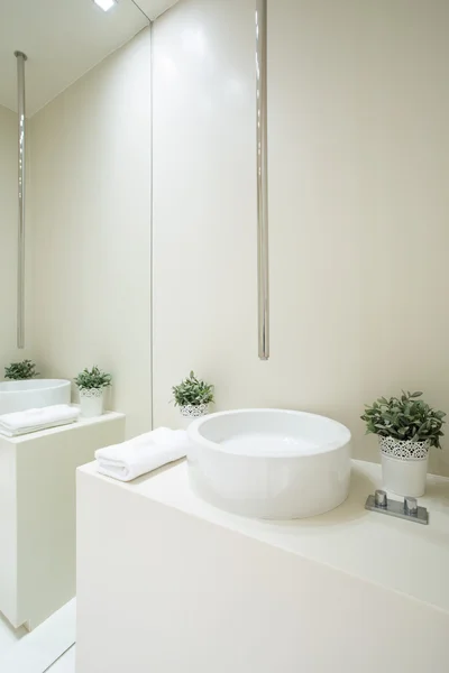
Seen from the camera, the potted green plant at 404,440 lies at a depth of 98 centimeters.
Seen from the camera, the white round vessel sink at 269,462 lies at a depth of 89 centimeters.
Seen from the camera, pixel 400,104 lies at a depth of 114 centimeters.
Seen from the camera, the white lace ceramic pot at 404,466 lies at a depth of 98 centimeters.
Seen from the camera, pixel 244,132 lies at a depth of 143 centimeters.
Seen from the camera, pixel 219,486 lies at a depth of 93 centimeters.
